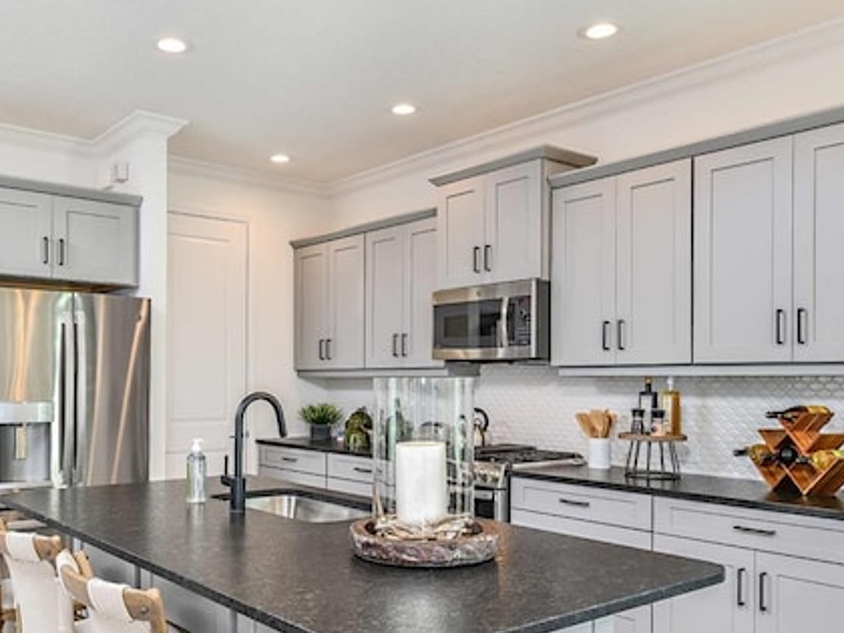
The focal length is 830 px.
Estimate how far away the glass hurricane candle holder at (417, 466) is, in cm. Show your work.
Edges: (424, 376), (422, 538)
True span: about 38.3 cm
Span in the image = sqrt((424 - 422)^2 + (538 - 376)^2) = 162 px
Depth = focal length * true span / span in the image = 830 * 38.3 / 162 = 196.2 cm
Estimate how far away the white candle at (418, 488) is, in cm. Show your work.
Edges: (419, 440), (422, 526)
True span: about 20.2 cm
Span in the image = sqrt((422 - 419)^2 + (526 - 440)^2) = 86 px
Depth = focal length * true span / span in the image = 830 * 20.2 / 86 = 195.0 cm
